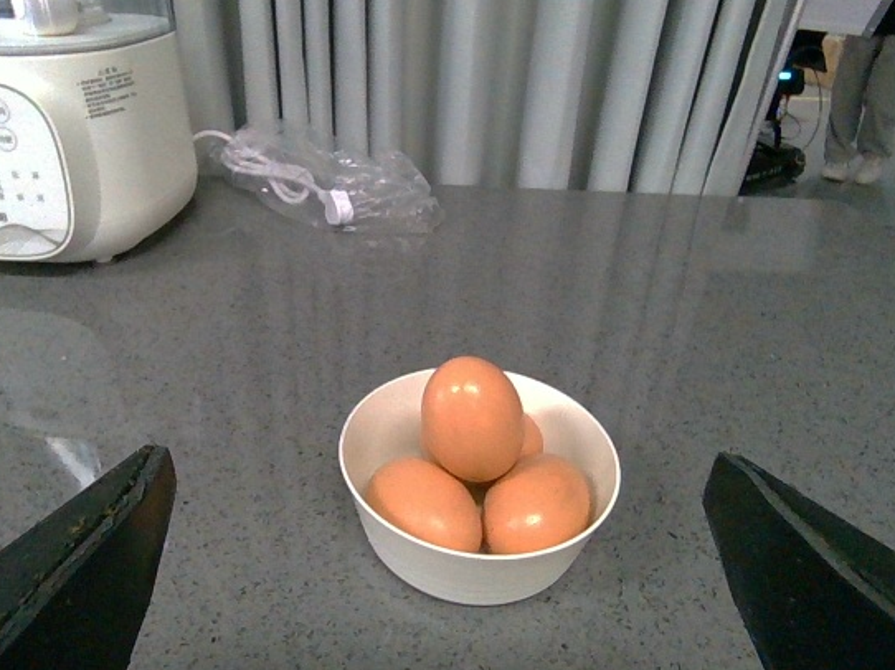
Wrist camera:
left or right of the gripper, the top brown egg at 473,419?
right
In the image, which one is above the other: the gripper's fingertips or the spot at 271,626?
the gripper's fingertips
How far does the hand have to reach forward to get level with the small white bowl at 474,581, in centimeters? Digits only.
9.2
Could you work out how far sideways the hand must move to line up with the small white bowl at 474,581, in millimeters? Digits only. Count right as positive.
+29
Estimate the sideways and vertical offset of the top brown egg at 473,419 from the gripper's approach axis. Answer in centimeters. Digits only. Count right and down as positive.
[+3.0, +9.4]
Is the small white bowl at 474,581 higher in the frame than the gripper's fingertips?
no
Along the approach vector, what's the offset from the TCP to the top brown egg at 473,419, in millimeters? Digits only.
131
